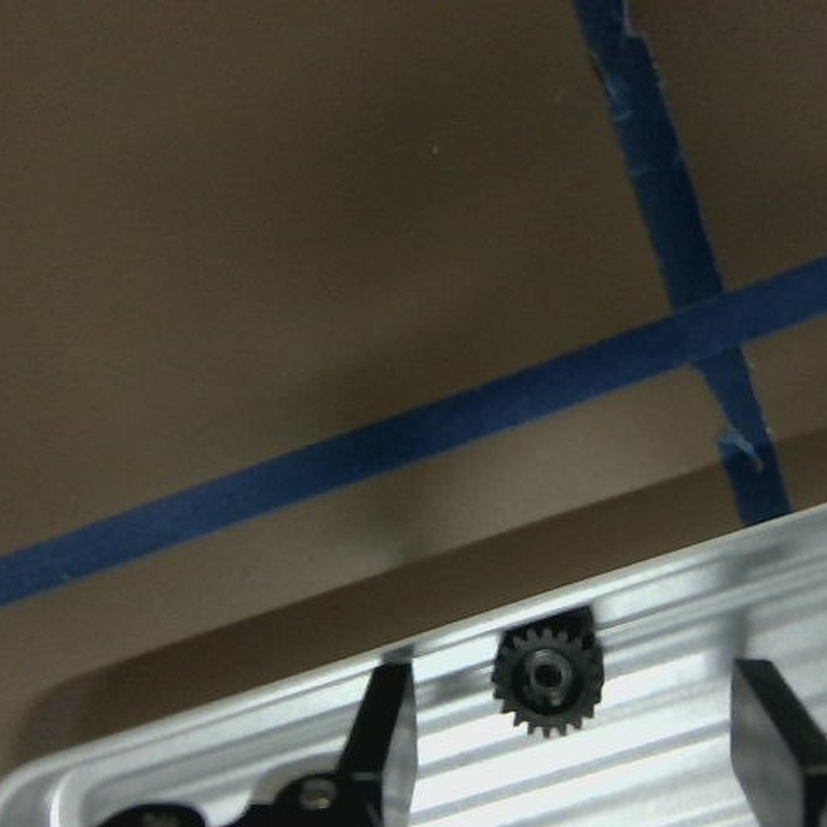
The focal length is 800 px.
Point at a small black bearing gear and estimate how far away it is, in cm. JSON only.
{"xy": [548, 667], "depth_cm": 15.4}
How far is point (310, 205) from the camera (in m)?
0.15
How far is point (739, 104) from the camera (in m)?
0.14
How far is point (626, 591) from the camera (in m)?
0.16
